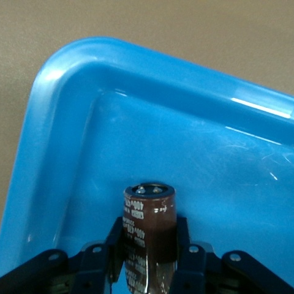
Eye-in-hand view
(1) Along the viewing direction, how far away is point column 216, row 235? Round it. Answer in a sentence.
Solution: Its depth is about 16 cm.
(2) which of the capacitor near column 148, row 236 and the tray floor near column 244, row 202 does the camera see from farther away
Tell me briefly.
Solution: Farther: the tray floor
(3) Looking at this photo, what's the depth of point column 285, row 95? Round it. Tell me briefly.
Solution: About 11 cm.
(4) Estimate, in the real 3D scene, the distance from the capacitor near column 148, row 236 to the tray floor near column 244, row 202. Round it. Tell me briefly.
Solution: ~7 cm
